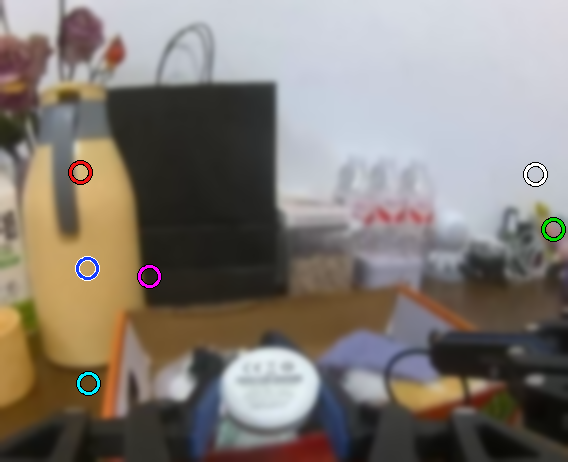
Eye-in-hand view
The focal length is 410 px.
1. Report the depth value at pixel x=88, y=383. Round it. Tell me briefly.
The camera sees pixel x=88, y=383 at a depth of 37 cm.
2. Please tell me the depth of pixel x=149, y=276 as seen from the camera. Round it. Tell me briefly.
Pixel x=149, y=276 sits 54 cm from the camera.
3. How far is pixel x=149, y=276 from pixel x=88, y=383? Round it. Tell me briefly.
Between pixel x=149, y=276 and pixel x=88, y=383, the distance is 20 cm.
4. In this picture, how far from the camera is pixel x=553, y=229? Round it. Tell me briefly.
The distance between the lens and pixel x=553, y=229 is 80 cm.
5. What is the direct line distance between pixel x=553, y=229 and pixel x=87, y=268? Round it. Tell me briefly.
Straight-line distance, pixel x=553, y=229 to pixel x=87, y=268: 93 cm.
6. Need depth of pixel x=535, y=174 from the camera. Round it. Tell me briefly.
Relative to the camera, pixel x=535, y=174 sits at a depth of 83 cm.
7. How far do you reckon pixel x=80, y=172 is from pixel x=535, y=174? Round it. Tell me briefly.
Pixel x=80, y=172 and pixel x=535, y=174 are 93 cm apart.
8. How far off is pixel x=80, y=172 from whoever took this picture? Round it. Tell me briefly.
Relative to the camera, pixel x=80, y=172 sits at a depth of 37 cm.
